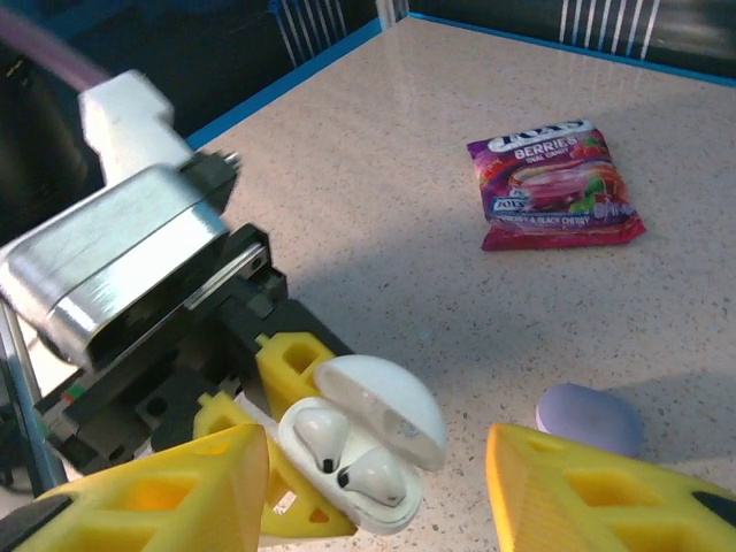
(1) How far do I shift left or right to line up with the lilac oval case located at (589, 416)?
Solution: right 131 mm
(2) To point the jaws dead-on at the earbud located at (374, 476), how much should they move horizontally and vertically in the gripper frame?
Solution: left 0 mm, down 33 mm
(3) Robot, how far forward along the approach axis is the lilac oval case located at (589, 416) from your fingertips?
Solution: ~139 mm
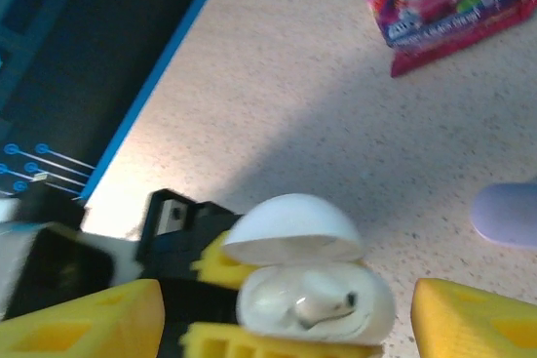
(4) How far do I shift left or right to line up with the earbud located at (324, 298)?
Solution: right 10 mm
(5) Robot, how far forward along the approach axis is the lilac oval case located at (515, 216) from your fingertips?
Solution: ~129 mm
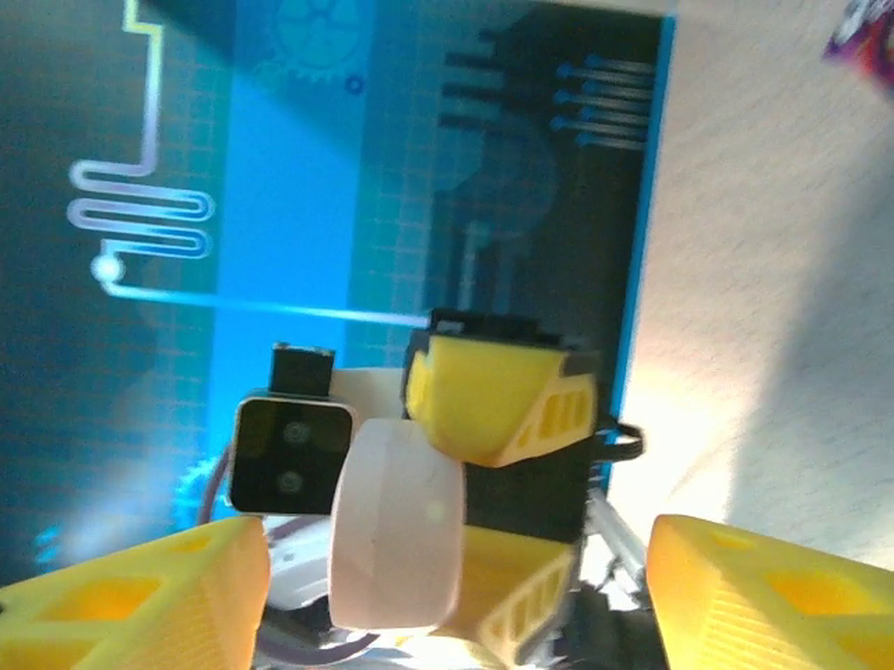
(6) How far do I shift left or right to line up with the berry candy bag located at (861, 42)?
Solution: right 259 mm
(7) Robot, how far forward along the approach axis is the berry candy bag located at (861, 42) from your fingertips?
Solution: ~326 mm
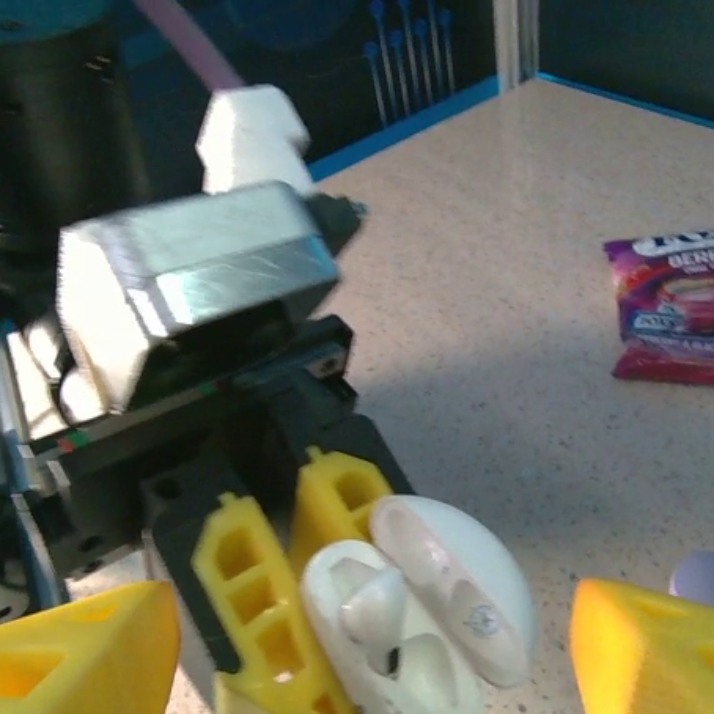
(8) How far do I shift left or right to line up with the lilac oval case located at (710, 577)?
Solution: right 164 mm
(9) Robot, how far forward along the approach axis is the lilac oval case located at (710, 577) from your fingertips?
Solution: ~154 mm
